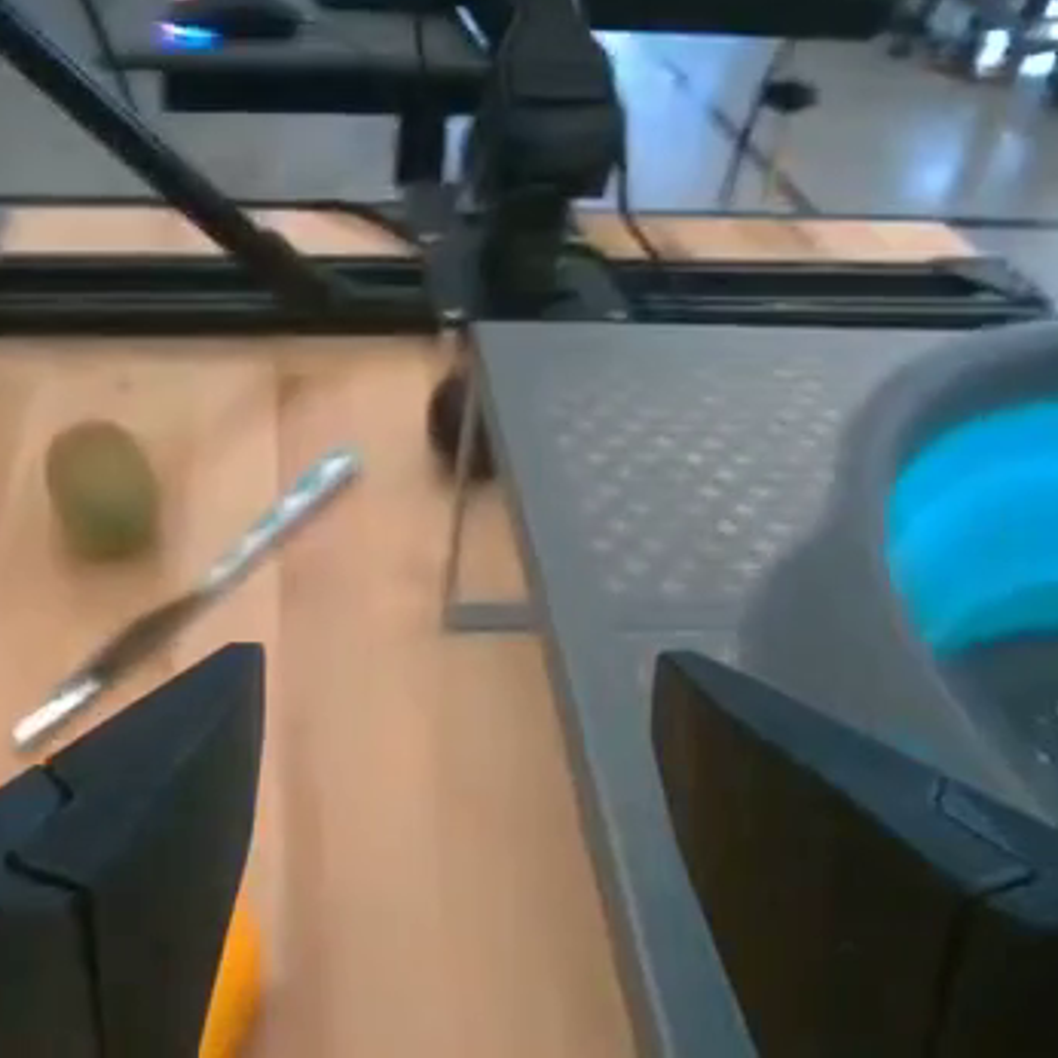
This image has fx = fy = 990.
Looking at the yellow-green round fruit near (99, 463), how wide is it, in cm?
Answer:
4.7
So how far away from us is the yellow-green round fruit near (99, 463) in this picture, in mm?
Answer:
465
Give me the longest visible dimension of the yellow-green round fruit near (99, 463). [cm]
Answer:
6.9
